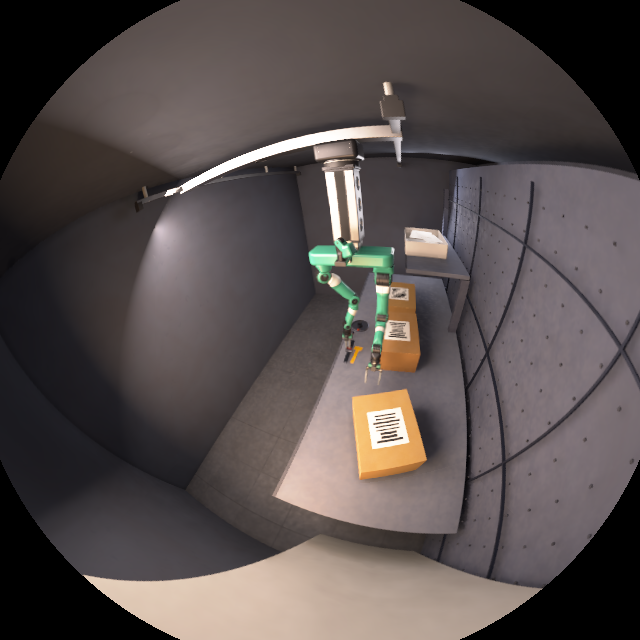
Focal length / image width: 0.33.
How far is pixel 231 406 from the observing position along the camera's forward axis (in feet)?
7.48

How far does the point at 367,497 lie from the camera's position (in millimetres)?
883

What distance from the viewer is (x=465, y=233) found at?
1725 mm

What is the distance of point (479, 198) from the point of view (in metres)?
1.13

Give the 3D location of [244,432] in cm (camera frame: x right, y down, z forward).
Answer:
(-87.8, 130.8, 209.8)

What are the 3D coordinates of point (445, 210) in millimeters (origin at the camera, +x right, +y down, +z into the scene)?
(1730, -1510, 2268)

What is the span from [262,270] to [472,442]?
2.85 meters

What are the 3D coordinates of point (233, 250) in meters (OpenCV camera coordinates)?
(-0.946, -0.760, 2.084)

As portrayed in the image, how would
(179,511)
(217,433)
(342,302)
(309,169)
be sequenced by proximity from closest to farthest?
(179,511) → (217,433) → (309,169) → (342,302)

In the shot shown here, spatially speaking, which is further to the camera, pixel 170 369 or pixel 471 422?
pixel 170 369

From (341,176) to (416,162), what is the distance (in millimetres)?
2458

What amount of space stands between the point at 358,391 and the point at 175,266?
1.81 meters

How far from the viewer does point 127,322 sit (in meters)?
1.09

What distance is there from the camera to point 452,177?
1.90 meters

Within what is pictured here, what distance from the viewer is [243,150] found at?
108.1 centimetres

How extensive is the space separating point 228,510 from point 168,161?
2828 mm

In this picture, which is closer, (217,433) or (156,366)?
(156,366)

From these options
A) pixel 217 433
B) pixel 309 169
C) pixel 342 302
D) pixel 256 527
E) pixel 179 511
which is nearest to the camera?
pixel 179 511

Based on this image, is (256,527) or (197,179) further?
(256,527)

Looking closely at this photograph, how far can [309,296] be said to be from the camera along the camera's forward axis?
13.524 feet

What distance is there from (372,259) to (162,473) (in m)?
2.59

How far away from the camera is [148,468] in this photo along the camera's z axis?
1.11 metres

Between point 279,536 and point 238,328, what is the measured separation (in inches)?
89.45
